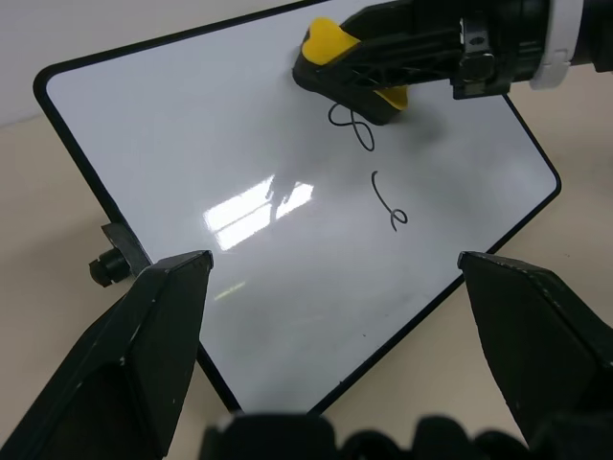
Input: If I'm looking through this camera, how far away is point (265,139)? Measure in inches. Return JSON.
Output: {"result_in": 7.7}
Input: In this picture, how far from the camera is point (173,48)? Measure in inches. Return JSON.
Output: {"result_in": 7.4}
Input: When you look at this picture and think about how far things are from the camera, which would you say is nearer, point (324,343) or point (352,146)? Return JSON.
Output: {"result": "point (324,343)"}
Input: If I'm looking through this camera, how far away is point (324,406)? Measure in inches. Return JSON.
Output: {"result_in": 6.8}
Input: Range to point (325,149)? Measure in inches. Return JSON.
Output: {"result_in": 8.1}
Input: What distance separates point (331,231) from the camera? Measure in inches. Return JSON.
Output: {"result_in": 7.8}
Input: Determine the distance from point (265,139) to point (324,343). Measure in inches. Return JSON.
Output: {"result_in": 4.2}
